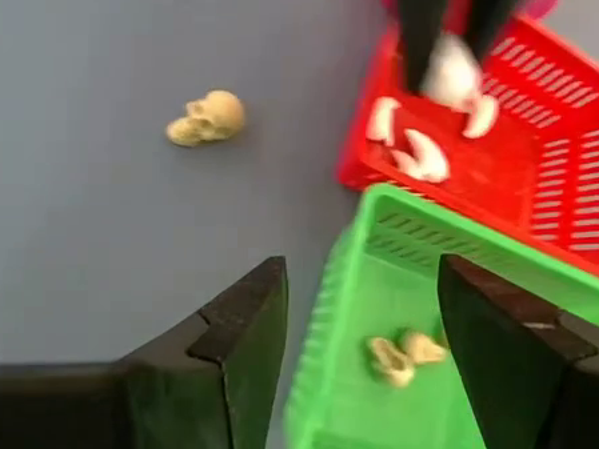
longest dimension the cream skull
Report lengths in inches.
It's 1.4 inches long.
How wide do my fingers need to spread to hold the cream skull, in inches?
Just about 0.7 inches.
